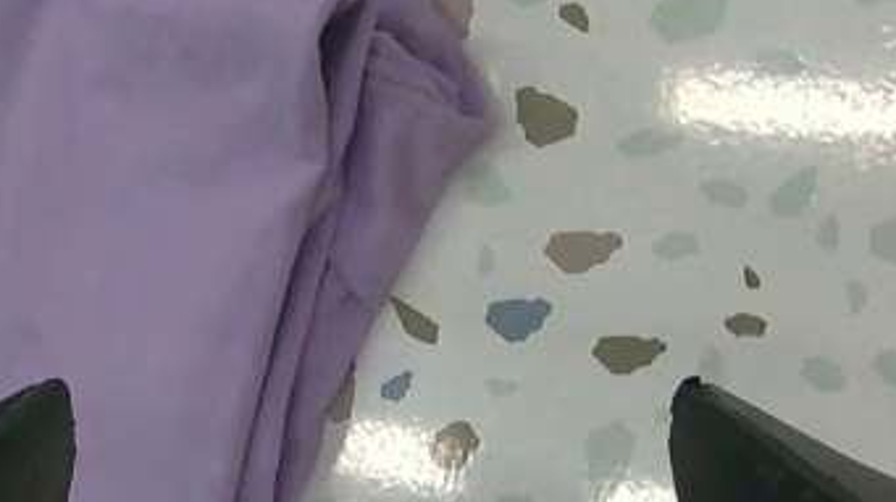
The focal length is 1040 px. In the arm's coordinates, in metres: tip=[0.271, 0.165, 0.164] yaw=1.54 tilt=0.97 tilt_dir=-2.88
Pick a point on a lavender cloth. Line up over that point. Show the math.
Lavender cloth: at (22, 124)
Where the gripper would land: (584, 370)
Offset right in the image: about -0.164 m
Offset up in the image: about 0.073 m
Image right, in the arm's axes = (cos(yaw), sin(yaw)) = (cos(1.54), sin(1.54)) = (0.031, 1.000)
Image up, in the arm's axes = (-sin(yaw), cos(yaw)) = (-1.000, 0.031)
Move = offset right * image right + offset up * image up = -0.164 * (0.031, 1.000) + 0.073 * (-1.000, 0.031) = (-0.078, -0.162) m
Goal = tip + move = (0.271, 0.165) + (-0.078, -0.162) = (0.193, 0.003) m
Distance to move = sqrt((-0.078)^2 + (-0.162)^2) = 0.180 m
Lined up before moving (within 0.02 m)? 0.180 >= 0.02, so no
